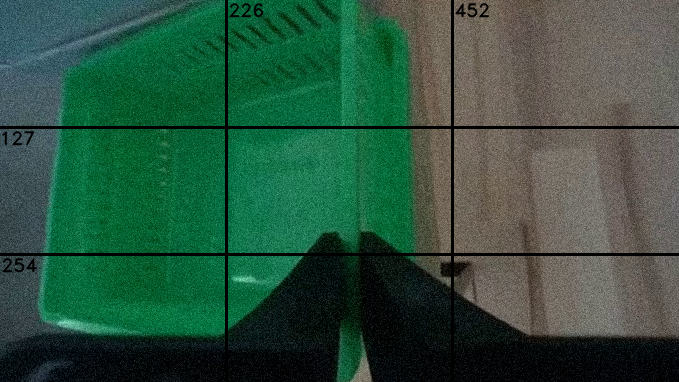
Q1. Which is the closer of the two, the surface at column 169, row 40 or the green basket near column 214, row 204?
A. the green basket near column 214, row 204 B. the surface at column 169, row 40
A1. B. the surface at column 169, row 40

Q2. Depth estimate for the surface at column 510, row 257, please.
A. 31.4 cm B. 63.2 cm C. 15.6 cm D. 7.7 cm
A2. A. 31.4 cm

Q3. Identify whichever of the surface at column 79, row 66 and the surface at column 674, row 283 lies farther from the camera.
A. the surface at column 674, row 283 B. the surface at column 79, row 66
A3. A. the surface at column 674, row 283

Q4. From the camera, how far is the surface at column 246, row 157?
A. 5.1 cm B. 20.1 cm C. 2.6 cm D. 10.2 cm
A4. B. 20.1 cm

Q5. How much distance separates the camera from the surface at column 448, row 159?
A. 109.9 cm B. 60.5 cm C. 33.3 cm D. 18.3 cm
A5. C. 33.3 cm

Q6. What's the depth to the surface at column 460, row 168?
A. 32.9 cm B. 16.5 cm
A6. A. 32.9 cm

